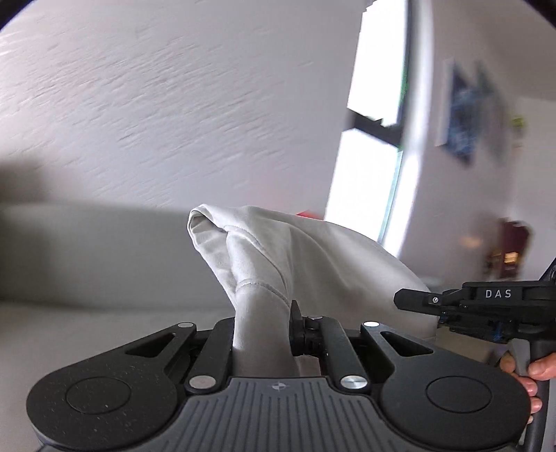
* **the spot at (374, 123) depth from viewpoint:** 1046 mm
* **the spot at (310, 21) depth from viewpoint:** 731 mm
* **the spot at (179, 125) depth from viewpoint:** 708 mm
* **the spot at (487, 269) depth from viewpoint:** 1970 mm
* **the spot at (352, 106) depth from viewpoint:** 974 mm
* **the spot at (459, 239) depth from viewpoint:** 1524 mm
